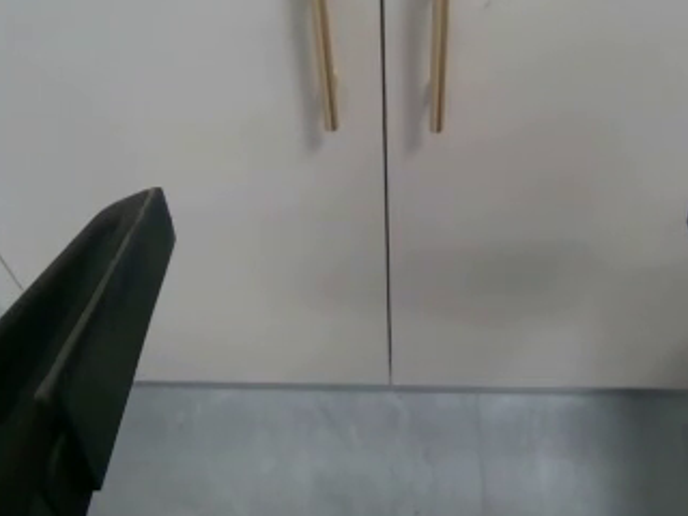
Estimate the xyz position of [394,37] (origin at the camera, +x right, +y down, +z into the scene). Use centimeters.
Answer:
(3.5, -15.3, 48.4)

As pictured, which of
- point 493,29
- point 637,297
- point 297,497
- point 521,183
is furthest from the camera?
point 297,497

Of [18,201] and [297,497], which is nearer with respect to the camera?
[18,201]

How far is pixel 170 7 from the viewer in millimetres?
473

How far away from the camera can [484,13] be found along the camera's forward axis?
0.47 metres

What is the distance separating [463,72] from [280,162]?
0.17 metres

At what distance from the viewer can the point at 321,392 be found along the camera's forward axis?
96.5 cm

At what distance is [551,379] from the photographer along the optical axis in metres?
0.85

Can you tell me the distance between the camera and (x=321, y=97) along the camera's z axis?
0.50 metres

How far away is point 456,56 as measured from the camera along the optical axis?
0.49 metres

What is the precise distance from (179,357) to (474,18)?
52.4 cm

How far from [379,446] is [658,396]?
15.35 inches

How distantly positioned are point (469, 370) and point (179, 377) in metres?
0.34

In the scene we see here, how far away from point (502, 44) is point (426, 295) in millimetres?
304

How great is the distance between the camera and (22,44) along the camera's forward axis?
0.50m

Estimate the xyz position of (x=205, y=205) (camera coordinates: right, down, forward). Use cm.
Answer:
(-12.0, -4.7, 62.3)

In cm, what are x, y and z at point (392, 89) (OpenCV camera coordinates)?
(3.6, -12.5, 51.9)

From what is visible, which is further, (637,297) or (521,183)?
(637,297)

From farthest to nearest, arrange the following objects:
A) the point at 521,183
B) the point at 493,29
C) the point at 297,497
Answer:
the point at 297,497 → the point at 521,183 → the point at 493,29

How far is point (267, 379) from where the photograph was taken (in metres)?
0.86

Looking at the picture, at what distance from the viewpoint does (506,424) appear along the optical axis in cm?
92.8

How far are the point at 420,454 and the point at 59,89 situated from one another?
61.4 cm

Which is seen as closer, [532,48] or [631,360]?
[532,48]
